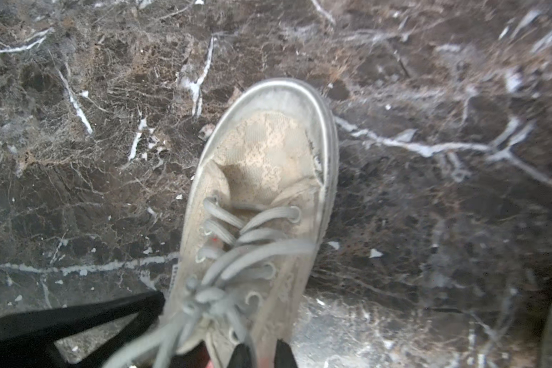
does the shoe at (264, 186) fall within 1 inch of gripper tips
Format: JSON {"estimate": false}
